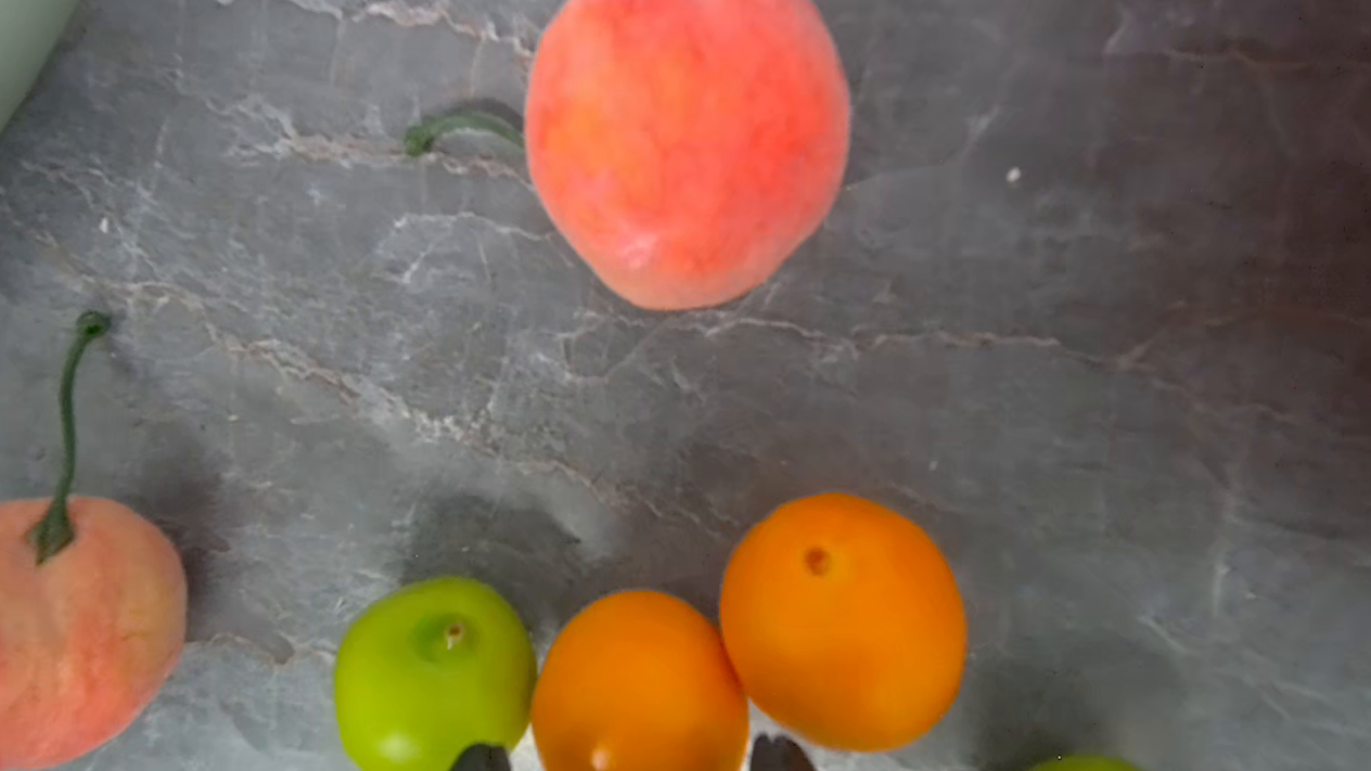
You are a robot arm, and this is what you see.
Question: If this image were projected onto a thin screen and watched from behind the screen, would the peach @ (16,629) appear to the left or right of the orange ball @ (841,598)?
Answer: Right.

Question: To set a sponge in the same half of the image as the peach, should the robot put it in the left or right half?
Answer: Left.

